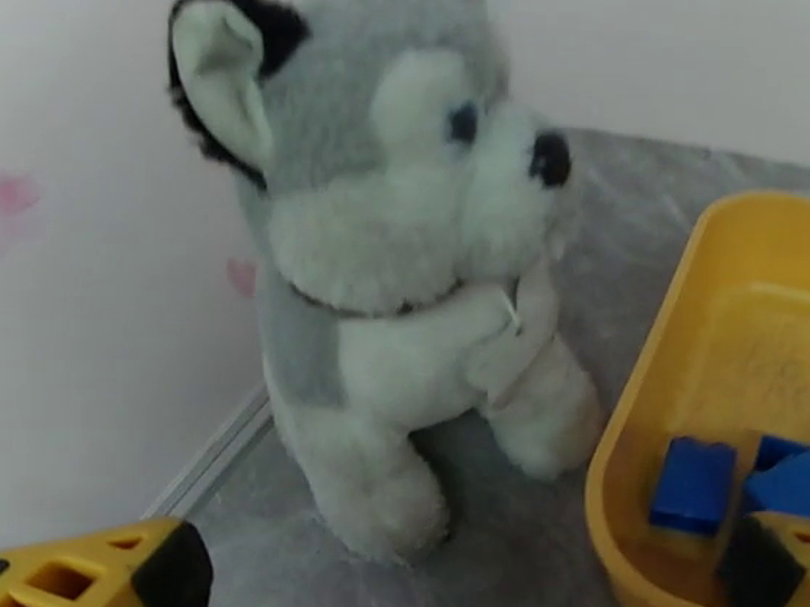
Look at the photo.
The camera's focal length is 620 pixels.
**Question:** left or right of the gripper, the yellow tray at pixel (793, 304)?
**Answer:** Right.

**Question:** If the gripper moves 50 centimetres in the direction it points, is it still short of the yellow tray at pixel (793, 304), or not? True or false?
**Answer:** False.

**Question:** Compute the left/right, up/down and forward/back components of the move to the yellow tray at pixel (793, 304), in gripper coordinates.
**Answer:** Right: 18.9 centimetres, down: 8.8 centimetres, forward: 21.4 centimetres.

